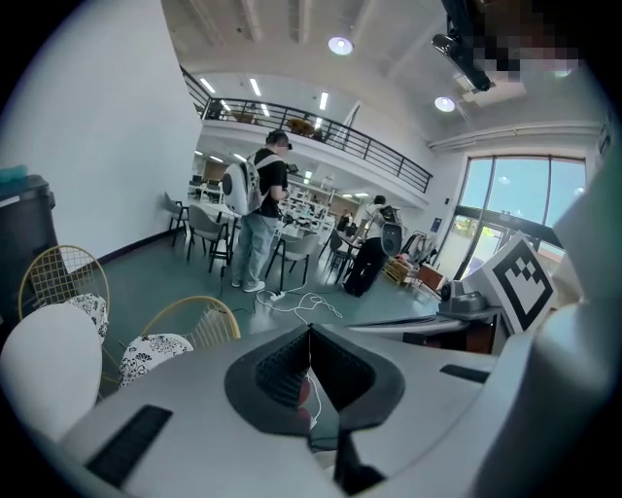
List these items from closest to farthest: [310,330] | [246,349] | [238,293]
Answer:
[246,349]
[310,330]
[238,293]

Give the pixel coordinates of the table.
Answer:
(44,374)

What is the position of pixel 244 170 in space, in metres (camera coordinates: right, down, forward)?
(-0.552, -0.657, 1.072)

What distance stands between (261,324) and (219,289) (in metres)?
0.624

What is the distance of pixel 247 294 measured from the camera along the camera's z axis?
58.88 inches

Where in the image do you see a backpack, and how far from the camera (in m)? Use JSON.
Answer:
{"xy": [236, 189], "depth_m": 1.088}

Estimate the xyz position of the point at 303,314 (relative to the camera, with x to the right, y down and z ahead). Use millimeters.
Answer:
(-78, 700, 1500)

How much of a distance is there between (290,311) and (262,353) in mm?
1551

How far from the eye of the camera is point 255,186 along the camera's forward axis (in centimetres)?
111.9

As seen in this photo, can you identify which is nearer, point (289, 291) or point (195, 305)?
point (195, 305)

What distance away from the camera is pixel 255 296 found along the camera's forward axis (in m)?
1.509

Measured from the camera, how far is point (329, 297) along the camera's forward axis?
1.949 m

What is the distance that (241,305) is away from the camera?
131.2 centimetres

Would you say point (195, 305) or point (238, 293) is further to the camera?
point (238, 293)

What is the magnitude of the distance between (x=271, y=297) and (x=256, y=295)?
0.175m

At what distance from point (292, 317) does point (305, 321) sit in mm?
146

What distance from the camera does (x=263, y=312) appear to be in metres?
1.345

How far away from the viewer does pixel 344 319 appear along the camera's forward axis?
1610 millimetres

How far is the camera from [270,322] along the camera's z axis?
126.3 cm
